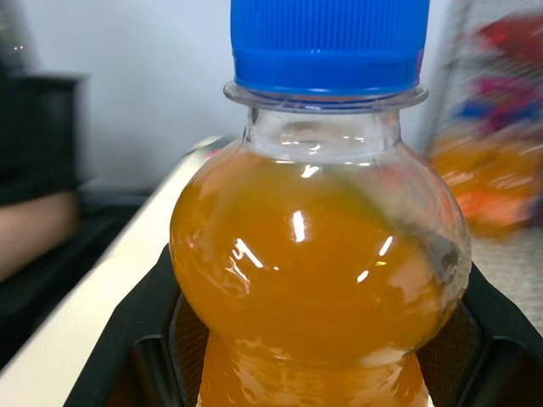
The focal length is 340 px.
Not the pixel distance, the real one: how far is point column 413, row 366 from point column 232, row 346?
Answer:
It's about 4.2 centimetres.
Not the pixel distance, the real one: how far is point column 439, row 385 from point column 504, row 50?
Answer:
It's about 38.2 centimetres.
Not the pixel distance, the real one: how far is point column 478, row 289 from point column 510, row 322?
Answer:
It's about 0.9 centimetres.
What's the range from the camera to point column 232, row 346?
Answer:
I'd estimate 6.3 centimetres.
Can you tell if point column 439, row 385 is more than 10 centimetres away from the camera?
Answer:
No.
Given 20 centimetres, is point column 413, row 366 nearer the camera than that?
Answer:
Yes.
